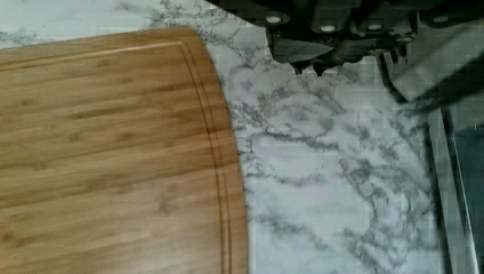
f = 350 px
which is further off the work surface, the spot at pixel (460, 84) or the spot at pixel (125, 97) The spot at pixel (460, 84).
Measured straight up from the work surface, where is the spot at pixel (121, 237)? Roughly 18 millimeters.
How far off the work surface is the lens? Roughly 375 millimeters.
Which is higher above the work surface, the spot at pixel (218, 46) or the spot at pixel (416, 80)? The spot at pixel (416, 80).
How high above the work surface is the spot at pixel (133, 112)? Roughly 18 millimeters.
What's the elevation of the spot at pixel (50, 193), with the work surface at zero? Roughly 18 millimeters.
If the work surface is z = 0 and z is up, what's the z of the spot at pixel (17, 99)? Roughly 19 millimeters.
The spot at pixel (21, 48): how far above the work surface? Roughly 19 millimeters.
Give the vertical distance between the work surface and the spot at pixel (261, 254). Roughly 0 millimeters.
